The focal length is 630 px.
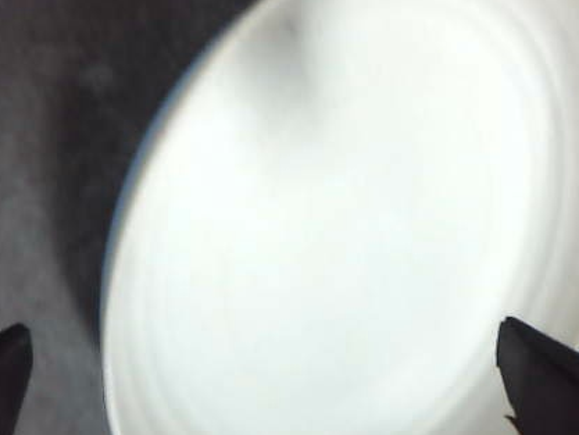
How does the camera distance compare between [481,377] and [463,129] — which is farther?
[481,377]

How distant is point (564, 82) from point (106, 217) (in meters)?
0.164

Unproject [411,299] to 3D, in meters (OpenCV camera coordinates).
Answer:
(0.043, 0.029, 0.228)

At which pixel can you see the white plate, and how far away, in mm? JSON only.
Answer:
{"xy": [370, 230], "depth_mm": 211}

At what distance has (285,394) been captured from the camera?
213 mm

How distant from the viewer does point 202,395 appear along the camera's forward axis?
193 millimetres

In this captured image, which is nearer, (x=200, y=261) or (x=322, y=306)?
(x=200, y=261)

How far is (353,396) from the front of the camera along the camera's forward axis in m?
0.228

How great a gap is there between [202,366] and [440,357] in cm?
9.7

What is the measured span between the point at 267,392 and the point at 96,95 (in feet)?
0.357

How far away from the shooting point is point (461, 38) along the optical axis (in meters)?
0.203

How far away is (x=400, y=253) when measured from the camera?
0.220m

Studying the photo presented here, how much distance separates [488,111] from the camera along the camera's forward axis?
22.2 cm

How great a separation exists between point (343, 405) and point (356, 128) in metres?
0.099

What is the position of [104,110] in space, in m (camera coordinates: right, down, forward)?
(-0.051, -0.029, 0.170)

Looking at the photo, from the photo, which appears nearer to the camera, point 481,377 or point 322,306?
point 322,306

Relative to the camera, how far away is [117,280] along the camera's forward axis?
5.87 inches

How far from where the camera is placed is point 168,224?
6.66 inches
